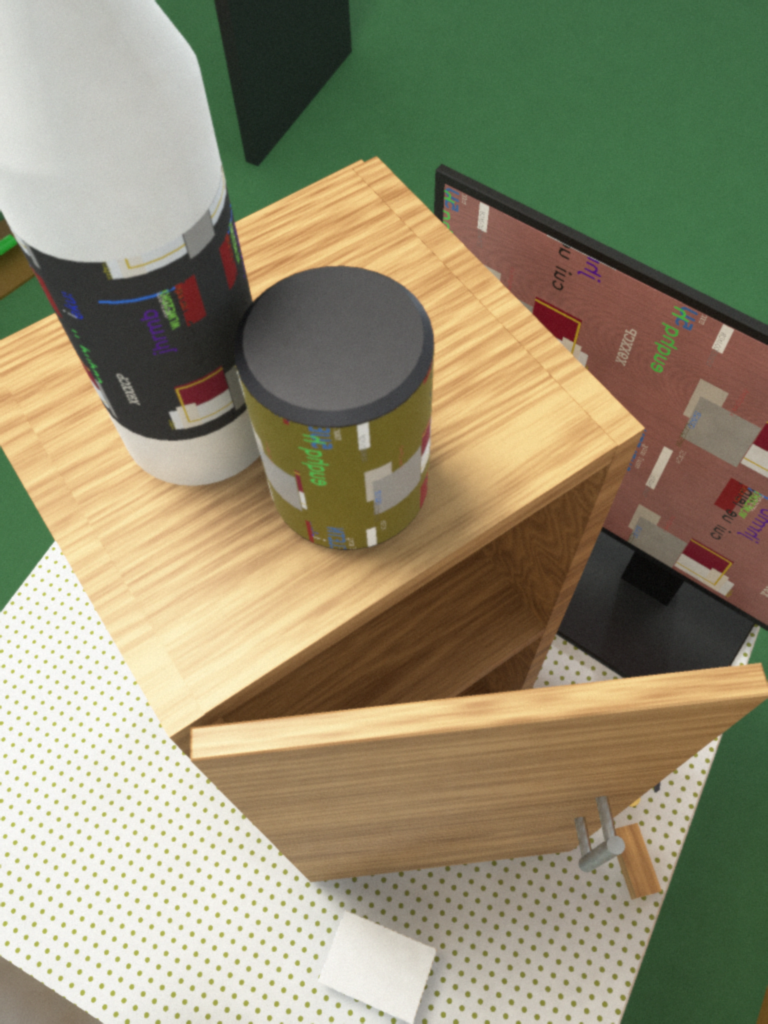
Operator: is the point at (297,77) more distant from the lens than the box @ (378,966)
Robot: yep
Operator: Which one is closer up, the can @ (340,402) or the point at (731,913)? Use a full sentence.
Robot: The nearer to the camera, of the can @ (340,402) and the point at (731,913), is the can @ (340,402).
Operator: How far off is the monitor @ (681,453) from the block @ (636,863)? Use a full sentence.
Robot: The distance of the block @ (636,863) from the monitor @ (681,453) is about 37.6 cm.
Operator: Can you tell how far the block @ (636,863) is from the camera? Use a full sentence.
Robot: In camera coordinates, the block @ (636,863) has a depth of 81.3 cm.
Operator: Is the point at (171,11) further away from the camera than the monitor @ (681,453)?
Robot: yep
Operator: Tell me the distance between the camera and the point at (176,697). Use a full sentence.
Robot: The point at (176,697) sits 38.0 cm from the camera.
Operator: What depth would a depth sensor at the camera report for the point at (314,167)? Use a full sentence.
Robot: The distance from the camera to the point at (314,167) is 214.5 cm.
